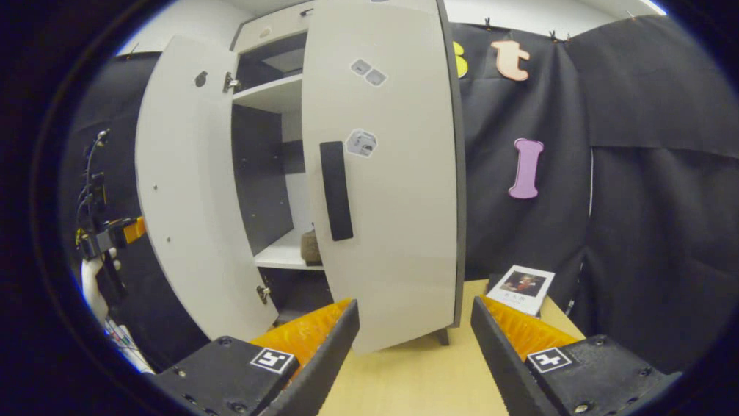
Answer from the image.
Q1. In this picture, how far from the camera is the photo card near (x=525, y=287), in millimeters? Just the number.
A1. 563

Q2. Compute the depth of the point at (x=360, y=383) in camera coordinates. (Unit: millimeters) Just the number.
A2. 422

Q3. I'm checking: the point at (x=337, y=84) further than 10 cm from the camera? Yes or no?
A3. yes

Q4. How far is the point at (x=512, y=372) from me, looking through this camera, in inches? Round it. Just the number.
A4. 2

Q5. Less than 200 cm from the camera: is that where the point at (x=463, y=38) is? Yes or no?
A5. yes

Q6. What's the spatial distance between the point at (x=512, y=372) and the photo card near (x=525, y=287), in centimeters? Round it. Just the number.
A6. 69

